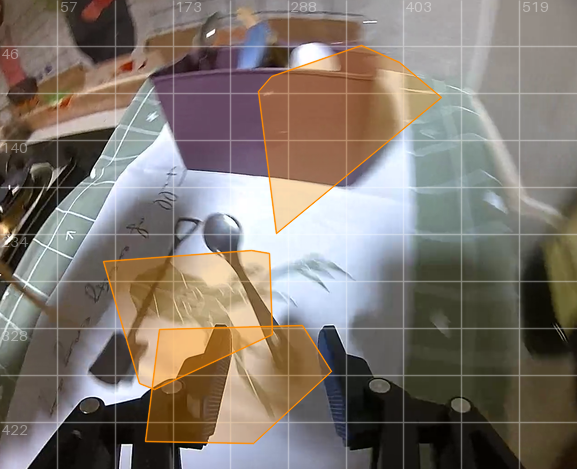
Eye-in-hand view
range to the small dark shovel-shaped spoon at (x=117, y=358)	16 cm
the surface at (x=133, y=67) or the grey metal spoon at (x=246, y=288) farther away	the surface at (x=133, y=67)
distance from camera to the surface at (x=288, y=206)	23 cm
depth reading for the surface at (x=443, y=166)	23 cm
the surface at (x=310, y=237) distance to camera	21 cm
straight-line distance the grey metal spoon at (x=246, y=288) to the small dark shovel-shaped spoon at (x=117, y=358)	11 cm
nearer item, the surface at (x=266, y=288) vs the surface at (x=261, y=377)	the surface at (x=261, y=377)
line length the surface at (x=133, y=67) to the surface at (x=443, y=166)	47 cm
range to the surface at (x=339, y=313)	18 cm
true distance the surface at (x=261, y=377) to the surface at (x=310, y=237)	11 cm
